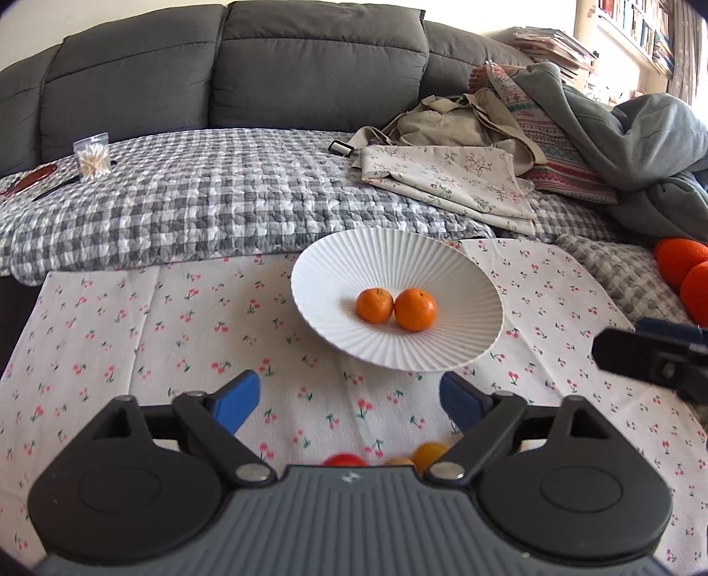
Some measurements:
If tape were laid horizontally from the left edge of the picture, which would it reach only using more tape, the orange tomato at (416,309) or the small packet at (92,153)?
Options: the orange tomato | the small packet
the orange tomato
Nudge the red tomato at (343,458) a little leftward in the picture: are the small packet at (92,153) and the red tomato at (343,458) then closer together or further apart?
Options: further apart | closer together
closer together
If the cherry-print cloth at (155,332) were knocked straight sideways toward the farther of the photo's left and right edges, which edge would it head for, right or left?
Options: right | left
right
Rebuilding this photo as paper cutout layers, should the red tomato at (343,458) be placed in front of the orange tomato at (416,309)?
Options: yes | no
yes
